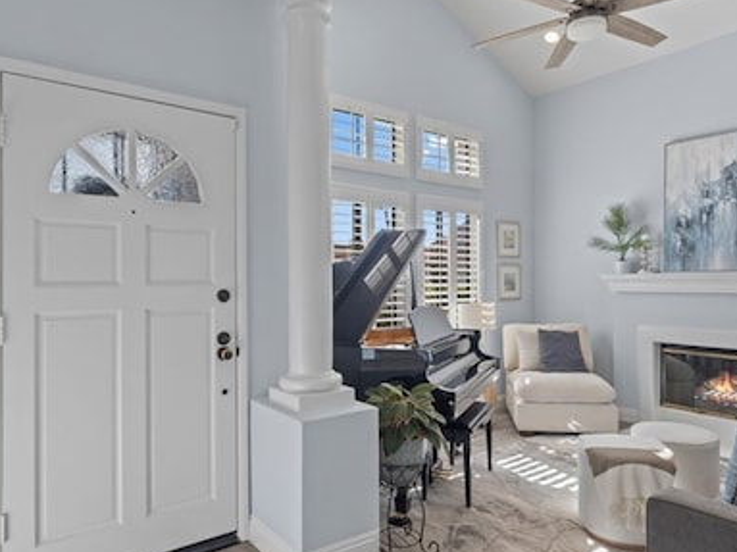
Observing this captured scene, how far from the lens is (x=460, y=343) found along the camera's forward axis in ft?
12.7

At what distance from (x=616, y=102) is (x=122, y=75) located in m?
4.70

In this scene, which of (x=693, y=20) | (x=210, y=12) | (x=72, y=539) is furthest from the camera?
(x=693, y=20)

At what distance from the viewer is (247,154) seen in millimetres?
2840

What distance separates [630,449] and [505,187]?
11.5 ft

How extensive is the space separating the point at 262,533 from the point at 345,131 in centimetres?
317

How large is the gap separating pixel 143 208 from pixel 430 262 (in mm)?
3045

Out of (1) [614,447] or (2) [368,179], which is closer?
(1) [614,447]

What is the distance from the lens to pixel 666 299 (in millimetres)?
4856

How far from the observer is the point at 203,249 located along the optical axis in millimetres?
2690

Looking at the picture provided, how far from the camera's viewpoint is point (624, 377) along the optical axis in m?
5.22

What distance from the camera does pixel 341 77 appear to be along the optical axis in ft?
14.8

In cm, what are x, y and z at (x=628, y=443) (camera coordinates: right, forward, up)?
(148, 296, -95)

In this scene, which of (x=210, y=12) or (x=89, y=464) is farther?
(x=210, y=12)

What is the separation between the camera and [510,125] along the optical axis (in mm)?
5912

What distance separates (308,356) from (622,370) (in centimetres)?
389

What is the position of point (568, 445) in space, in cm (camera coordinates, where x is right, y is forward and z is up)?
(167, 436, -141)

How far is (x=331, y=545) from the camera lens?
2.41 meters

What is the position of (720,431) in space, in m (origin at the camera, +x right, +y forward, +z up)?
(3.02, 4.45, -1.34)

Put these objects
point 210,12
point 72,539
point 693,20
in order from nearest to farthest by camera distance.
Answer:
point 72,539 → point 210,12 → point 693,20

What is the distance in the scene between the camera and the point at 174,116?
8.63 ft

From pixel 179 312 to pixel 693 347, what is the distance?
4.39m

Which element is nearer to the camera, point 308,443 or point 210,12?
point 308,443
